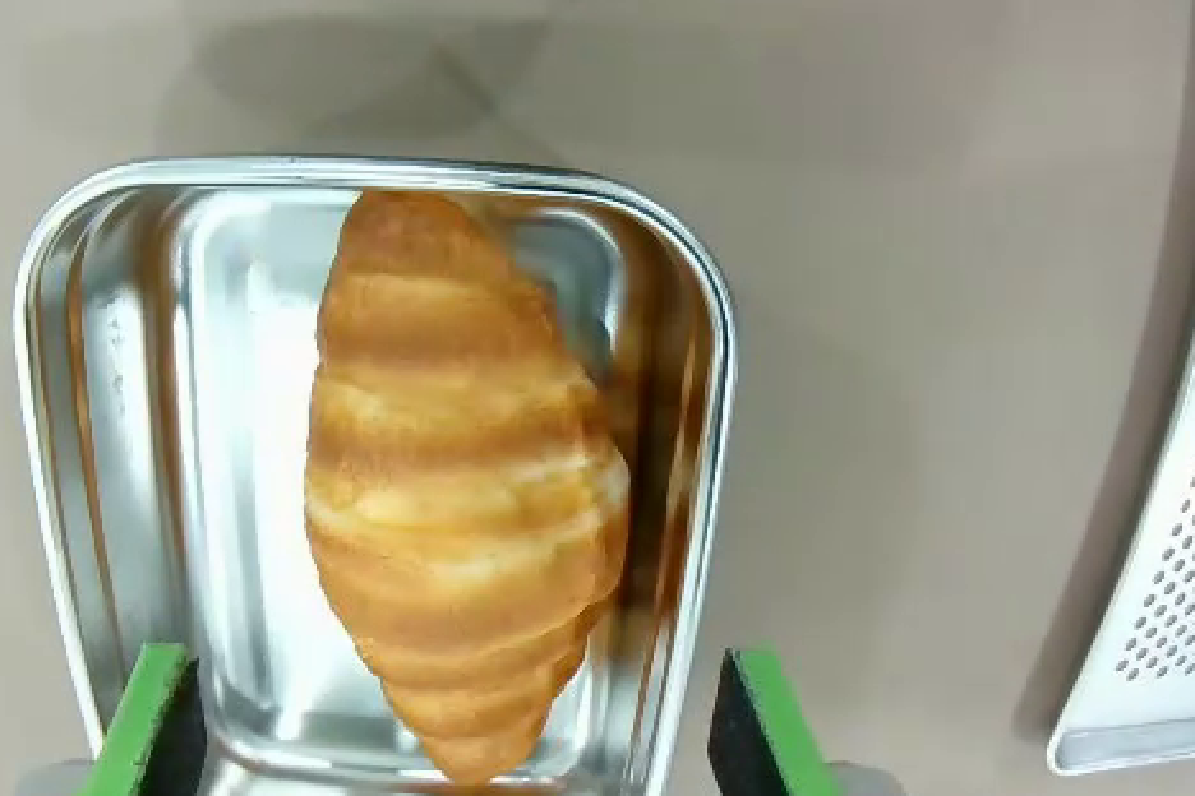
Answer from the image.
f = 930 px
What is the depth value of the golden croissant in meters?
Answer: 0.174 metres
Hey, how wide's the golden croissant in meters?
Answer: 0.066 metres
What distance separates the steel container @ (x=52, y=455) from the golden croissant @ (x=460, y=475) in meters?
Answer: 0.080 metres
